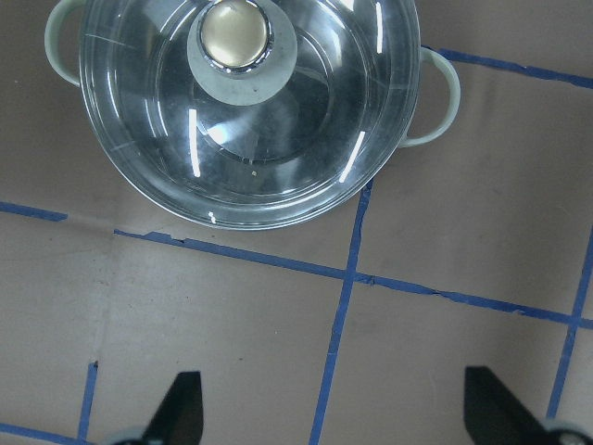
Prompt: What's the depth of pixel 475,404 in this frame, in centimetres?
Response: About 13.6 cm.

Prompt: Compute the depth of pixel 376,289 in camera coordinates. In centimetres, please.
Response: About 44.7 cm.

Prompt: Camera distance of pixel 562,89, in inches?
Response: About 16.9 in.

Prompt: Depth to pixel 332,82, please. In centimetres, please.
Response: About 35.5 cm.

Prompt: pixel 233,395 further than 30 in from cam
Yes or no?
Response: No.

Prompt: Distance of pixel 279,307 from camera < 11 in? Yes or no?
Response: No.

